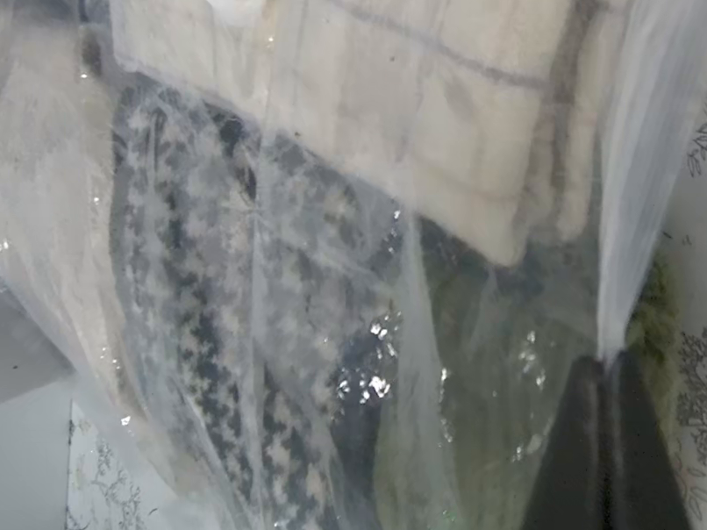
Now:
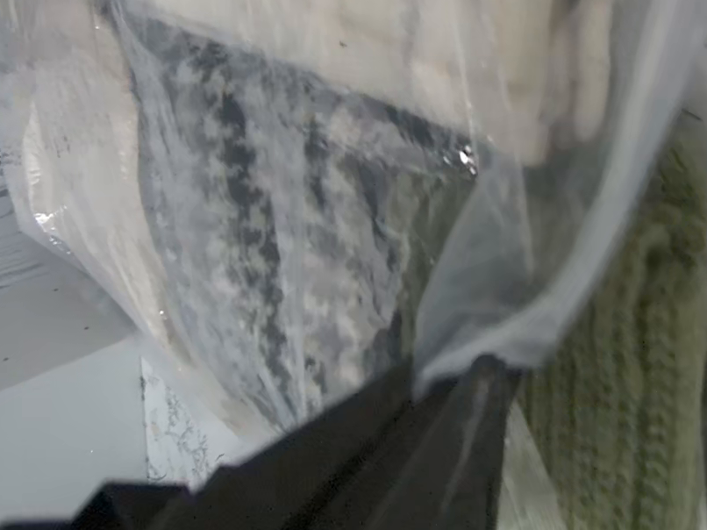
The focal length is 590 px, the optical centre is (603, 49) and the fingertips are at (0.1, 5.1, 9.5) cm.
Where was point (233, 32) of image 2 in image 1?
[232, 101]
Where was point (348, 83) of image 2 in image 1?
[342, 166]
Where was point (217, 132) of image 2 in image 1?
[202, 192]
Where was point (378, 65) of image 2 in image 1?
[373, 155]
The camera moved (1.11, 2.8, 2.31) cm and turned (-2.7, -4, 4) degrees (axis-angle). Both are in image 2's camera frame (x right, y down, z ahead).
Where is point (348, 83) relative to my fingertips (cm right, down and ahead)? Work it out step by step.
Match in image 1: (342, 166)
Lens distortion: small, but non-square pixels can throw off triangulation
Estimated depth ≈ 18.4 cm
Right of the camera = (x - centre x) · depth / focal length = (348 - 603) · 18.4 / 590 = -8.0 cm
Down from the camera = (y - centre y) · depth / focal length = (83 - 49) · 18.4 / 590 = 1.1 cm
From the fingertips = (right, down, depth) - fingertips = (-8.0, 1.1, 18.4) - (0.1, 5.1, 9.5) = (-8.1, -4.0, 8.9) cm
Between the fingers? no
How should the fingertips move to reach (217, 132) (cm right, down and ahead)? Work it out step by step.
Match in image 1: (202, 192)
Lens distortion: small
With the camera's turn undone = (202, 192) rotated by (2.7, 4, -4) degrees = (273, 182)
Parallax in x = 273 - 217 = 56 px
Pixels from centre = 273 - 603 = -330 px
Depth = (focal length · move right - pixels from centre · move ahead) / parallax = (590 · 1.11 - (-330) · 2.31) / 56 = (654.9 - (-762.3)) / 56 = 1417.2 / 56 = 25.3 cm
Right of the camera ≈ -16.5 cm
Down from the camera ≈ 3.3 cm
From the fingertips = (right, down, depth) - fingertips = (-16.5, 3.3, 25.3) - (0.1, 5.1, 9.5) = (-16.6, -1.8, 15.8) cm
Between the fingers? no
